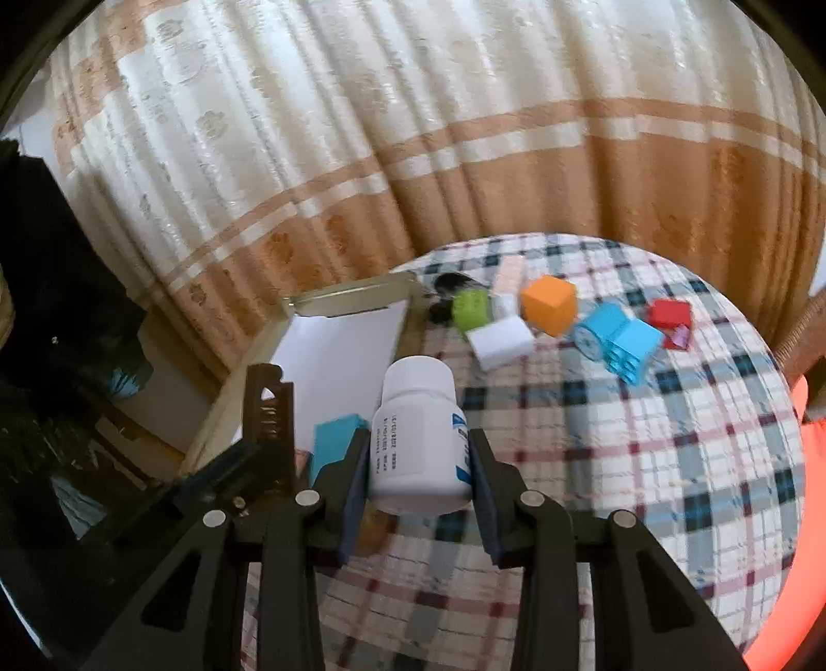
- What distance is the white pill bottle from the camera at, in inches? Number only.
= 4
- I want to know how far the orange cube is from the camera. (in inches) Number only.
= 10
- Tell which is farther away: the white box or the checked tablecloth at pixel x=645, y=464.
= white box
